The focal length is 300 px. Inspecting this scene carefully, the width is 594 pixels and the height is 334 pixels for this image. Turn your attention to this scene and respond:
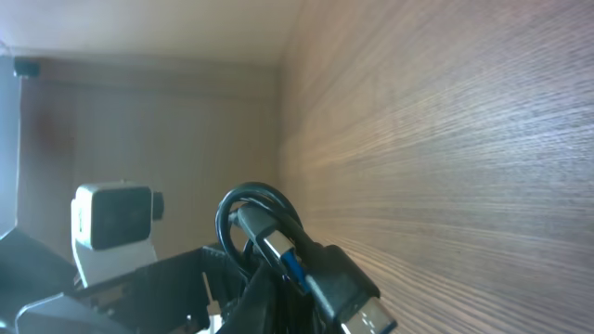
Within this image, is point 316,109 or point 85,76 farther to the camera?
point 85,76

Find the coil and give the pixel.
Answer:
[251,207]

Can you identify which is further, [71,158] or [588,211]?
[71,158]

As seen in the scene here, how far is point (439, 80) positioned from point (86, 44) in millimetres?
967

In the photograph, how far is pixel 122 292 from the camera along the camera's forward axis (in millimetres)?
197

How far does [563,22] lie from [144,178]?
95.9 cm

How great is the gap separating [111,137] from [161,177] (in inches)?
7.48

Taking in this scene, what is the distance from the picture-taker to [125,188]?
0.209 meters

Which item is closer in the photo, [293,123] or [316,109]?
[316,109]

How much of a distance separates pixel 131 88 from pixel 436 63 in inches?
36.00

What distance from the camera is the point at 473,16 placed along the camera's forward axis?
0.234 meters

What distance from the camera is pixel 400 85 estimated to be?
327 mm

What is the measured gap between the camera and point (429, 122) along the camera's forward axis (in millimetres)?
283

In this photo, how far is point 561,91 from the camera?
174 mm

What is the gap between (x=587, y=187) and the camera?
0.531ft

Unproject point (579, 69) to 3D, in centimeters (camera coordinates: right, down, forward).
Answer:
(15.9, -5.4, 16.6)

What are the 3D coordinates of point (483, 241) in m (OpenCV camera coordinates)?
(0.142, 0.057, 0.225)

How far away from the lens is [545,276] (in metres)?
0.183
